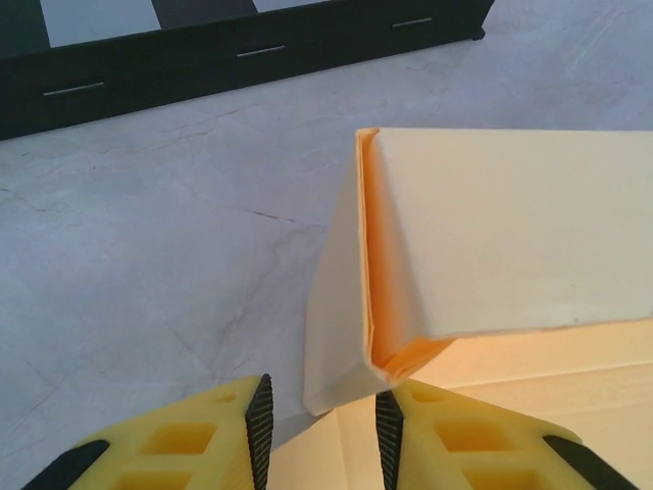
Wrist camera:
Prompt: camera to point [146, 346] distance pls
(in inches)
Response: 5.8

Prompt: Point [380, 282] — depth in inches?
Response: 2.5

Prompt: please estimate depth for point [332, 357]
(in inches)
Response: 3.6

